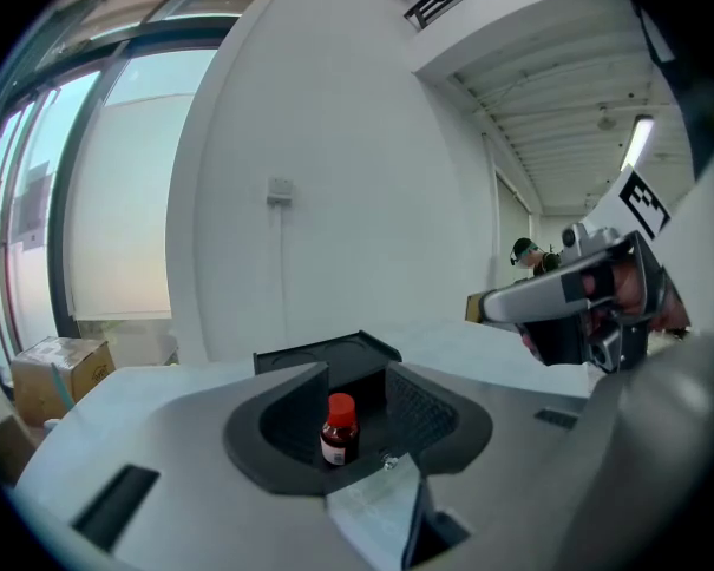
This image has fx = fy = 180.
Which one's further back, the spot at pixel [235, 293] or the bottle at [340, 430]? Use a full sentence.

Given the spot at pixel [235, 293] and the bottle at [340, 430], the farther one from the lens is the spot at pixel [235, 293].

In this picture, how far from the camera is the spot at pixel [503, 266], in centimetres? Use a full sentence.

The spot at pixel [503, 266] sits 229.9 centimetres from the camera.

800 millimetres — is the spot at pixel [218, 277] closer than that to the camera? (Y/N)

Y.

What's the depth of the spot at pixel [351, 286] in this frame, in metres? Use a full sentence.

Seen from the camera, the spot at pixel [351, 286] lies at a depth of 0.738 metres.

